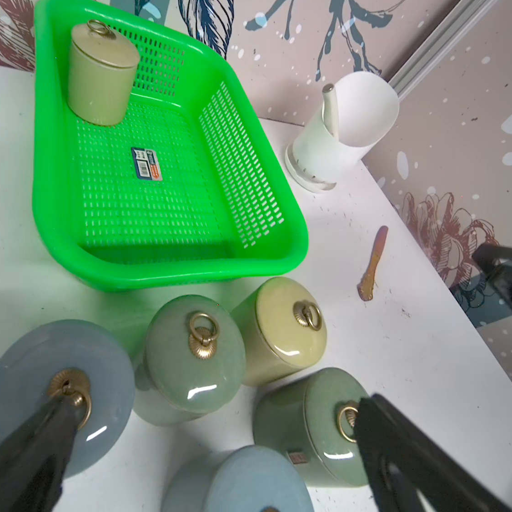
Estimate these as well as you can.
Q: How far away along the pointing direction is the sticker located at column 148, row 172 from the gripper fingertips?
A: 13.3 inches.
Q: Estimate how much forward motion is left before the fingertips draw level with the bright green basket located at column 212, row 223.
A: 12.3 inches.
Q: Is the bright green basket on the gripper's line, within 2 inches?
A: No.
Q: Lateral offset direction of the tea canister located at column 188, row 363 relative to the TCP: left or right?
A: Left.
